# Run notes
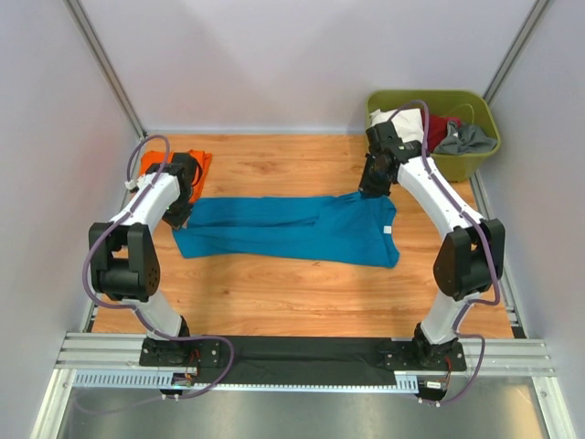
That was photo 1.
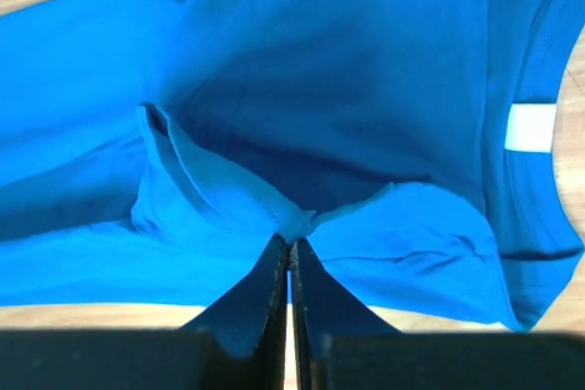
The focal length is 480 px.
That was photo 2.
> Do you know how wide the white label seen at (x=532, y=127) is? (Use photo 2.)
About 0.023 m across.
